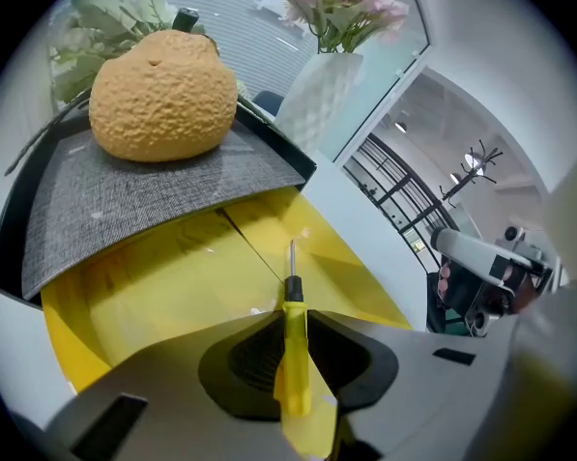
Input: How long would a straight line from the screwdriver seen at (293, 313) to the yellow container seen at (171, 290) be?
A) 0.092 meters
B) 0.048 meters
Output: A
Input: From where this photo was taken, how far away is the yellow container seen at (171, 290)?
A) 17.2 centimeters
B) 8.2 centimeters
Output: B
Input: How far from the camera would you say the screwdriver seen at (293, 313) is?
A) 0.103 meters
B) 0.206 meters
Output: A
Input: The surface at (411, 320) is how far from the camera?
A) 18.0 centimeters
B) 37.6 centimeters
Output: A
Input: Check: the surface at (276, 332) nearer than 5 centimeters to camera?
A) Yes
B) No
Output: B
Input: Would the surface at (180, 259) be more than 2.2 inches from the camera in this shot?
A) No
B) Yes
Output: B
